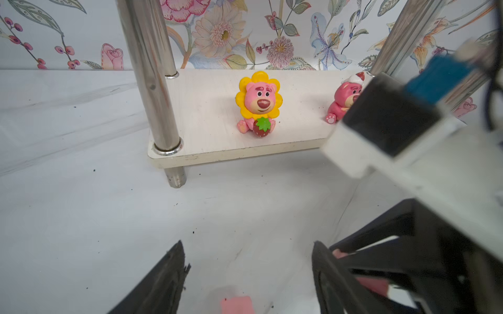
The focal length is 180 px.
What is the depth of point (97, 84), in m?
0.362
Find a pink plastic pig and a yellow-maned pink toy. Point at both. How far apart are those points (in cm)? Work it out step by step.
Pink plastic pig: pixel (348, 92), depth ≈ 23.8 cm
Yellow-maned pink toy: pixel (259, 100), depth ≈ 19.5 cm
Gap in the image plane ≈ 12.5 cm
Depth gap = 23.8 − 19.5 = 4.3 cm
Total distance = √(gap in the image plane² + depth gap²) = √(12.5² + 4.3²) = 13.2 cm
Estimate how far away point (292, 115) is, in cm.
26.7
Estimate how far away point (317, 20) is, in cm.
52.2
